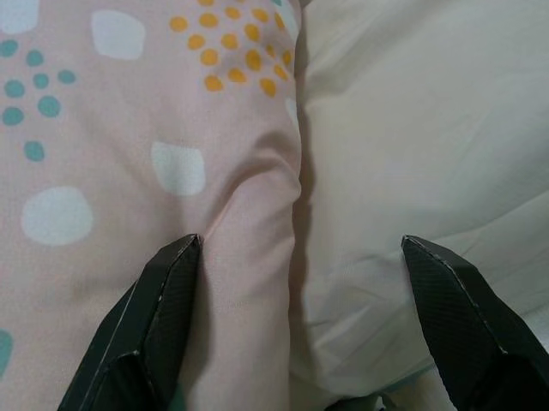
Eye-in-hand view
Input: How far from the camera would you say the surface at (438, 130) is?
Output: 138 mm.
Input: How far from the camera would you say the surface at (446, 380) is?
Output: 84 mm.
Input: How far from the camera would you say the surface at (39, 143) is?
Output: 103 mm.
